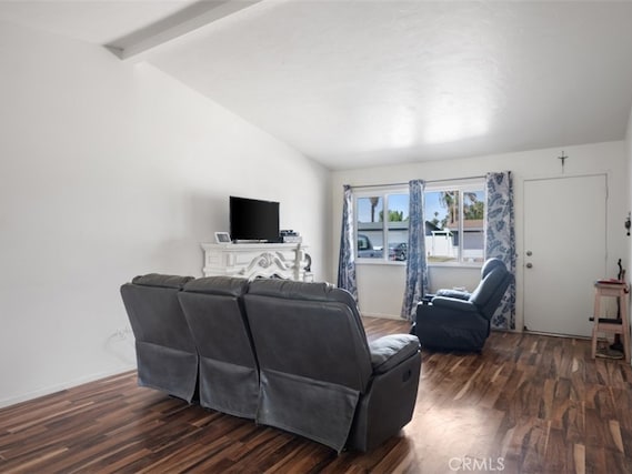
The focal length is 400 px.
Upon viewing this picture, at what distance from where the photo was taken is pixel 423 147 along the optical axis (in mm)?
5504

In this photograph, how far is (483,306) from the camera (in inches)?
166

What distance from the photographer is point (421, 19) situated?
2.97 metres

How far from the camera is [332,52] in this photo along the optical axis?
3548 mm

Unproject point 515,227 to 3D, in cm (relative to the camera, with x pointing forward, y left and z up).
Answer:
(527, -271, 14)

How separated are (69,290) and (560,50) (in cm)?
457

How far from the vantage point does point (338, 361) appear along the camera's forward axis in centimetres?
216

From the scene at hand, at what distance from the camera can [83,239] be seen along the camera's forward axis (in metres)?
3.61

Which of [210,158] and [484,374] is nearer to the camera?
[484,374]

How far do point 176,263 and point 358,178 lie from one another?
350cm

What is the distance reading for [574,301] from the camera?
4.90 m

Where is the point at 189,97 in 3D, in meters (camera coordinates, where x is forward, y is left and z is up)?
(4.54, 1.44, 1.59)

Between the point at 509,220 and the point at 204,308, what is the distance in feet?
14.2

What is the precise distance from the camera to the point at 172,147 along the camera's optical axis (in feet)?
14.4

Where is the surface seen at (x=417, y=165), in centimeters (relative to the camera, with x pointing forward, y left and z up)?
(614, -159, 111)

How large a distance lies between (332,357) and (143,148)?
311cm

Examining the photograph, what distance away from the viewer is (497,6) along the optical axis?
2.74 meters

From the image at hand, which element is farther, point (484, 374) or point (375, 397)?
point (484, 374)

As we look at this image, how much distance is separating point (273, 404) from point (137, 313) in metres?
1.36

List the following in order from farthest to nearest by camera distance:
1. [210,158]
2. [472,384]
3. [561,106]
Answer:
1. [210,158]
2. [561,106]
3. [472,384]

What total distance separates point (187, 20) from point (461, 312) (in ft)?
12.6

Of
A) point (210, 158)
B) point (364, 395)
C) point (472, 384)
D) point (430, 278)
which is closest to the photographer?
point (364, 395)

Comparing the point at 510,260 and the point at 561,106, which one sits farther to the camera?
the point at 510,260
